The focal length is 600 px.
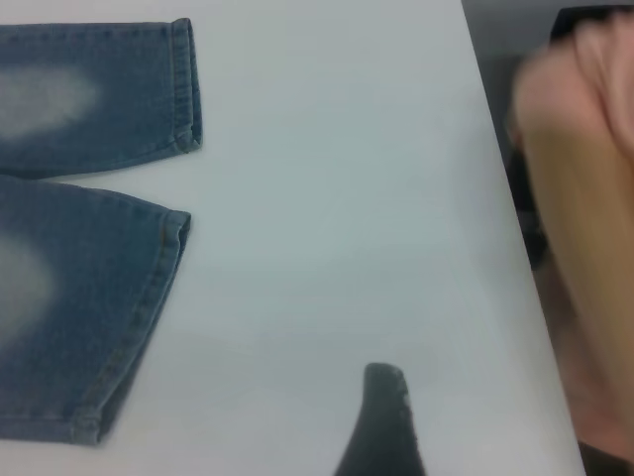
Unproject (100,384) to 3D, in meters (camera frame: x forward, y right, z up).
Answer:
(0.420, -0.146, -0.097)

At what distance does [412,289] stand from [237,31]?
1.139 ft

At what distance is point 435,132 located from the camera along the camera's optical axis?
559 millimetres

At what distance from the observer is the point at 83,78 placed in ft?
1.954

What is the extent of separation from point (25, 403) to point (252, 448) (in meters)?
0.158

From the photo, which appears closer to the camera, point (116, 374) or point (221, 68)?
point (116, 374)

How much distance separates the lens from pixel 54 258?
479 mm

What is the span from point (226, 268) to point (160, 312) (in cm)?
6.0

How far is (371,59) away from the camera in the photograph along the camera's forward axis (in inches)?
24.19

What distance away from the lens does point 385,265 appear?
47.8 cm

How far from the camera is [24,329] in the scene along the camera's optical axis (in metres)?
0.447

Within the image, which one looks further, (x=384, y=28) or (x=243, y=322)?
(x=384, y=28)

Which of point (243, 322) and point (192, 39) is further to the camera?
point (192, 39)

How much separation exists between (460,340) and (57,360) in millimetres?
290

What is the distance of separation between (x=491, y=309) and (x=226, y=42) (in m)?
0.383

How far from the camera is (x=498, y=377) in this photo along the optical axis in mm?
429

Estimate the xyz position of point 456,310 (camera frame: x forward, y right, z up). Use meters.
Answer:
(0.457, 0.109, -0.051)

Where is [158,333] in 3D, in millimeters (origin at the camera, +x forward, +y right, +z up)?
(447, -114, -67)

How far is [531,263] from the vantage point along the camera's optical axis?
48.5cm

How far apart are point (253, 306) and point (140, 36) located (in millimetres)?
342

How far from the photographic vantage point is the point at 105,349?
436 millimetres
